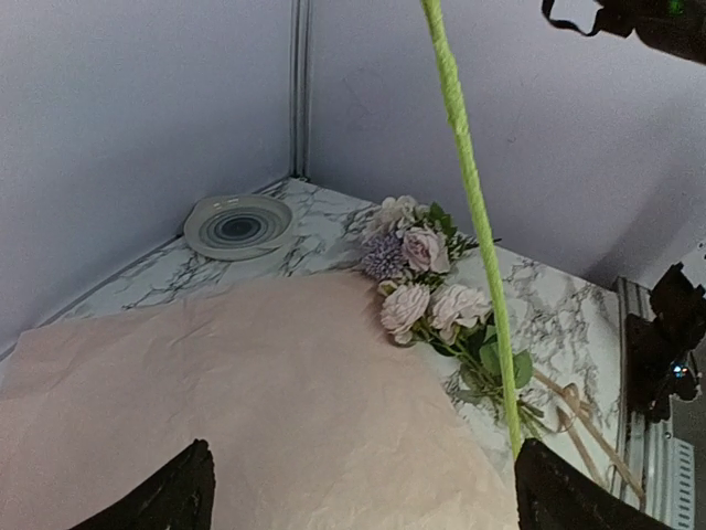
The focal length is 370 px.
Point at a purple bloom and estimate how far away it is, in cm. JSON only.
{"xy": [383, 260], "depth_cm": 48.1}
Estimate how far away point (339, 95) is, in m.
0.71
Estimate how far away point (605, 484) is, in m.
0.28
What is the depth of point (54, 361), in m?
0.35
